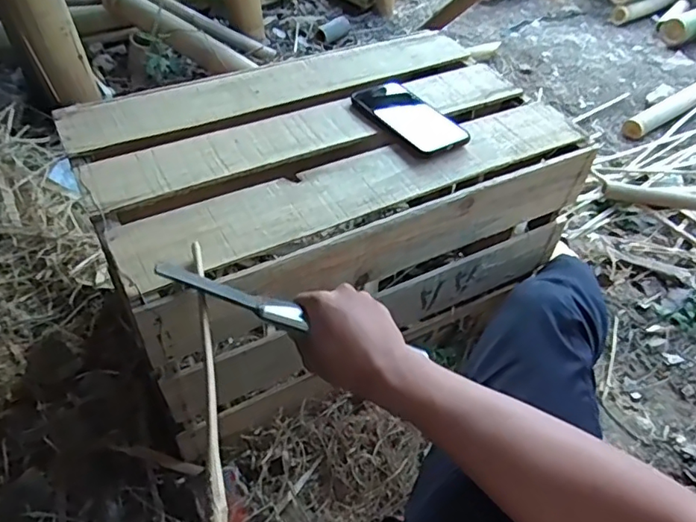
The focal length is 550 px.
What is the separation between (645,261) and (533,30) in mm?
1111

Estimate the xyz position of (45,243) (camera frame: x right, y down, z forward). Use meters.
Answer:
(-0.536, -0.031, 0.974)

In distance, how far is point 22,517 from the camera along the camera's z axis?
0.69 m

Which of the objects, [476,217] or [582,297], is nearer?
[582,297]

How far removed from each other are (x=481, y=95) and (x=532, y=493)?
548 millimetres

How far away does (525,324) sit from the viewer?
0.52m

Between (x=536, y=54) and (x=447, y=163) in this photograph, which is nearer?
(x=447, y=163)

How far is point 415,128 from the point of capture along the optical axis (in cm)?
67.9

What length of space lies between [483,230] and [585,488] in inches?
15.01

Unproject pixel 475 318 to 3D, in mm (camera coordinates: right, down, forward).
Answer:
(201, 90, 866)

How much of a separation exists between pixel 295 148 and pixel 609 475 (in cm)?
46.8

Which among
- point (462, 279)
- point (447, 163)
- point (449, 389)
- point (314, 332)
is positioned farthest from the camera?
point (462, 279)

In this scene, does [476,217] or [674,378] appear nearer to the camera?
[476,217]

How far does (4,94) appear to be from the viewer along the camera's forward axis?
1.21m

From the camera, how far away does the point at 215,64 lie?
136.0 centimetres

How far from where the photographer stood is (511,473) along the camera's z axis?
39.4 cm

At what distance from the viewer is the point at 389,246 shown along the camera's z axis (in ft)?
2.02

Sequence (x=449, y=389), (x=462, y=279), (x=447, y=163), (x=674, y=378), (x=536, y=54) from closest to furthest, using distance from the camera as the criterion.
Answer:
(x=449, y=389) < (x=447, y=163) < (x=462, y=279) < (x=674, y=378) < (x=536, y=54)

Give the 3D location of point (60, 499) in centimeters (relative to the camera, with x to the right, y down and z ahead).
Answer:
(-37.0, 30.6, 70.7)

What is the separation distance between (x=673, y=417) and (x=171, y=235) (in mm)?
790

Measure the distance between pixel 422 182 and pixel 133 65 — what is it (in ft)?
3.79

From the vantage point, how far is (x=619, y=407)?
34.14 inches

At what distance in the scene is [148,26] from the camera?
141.5 cm
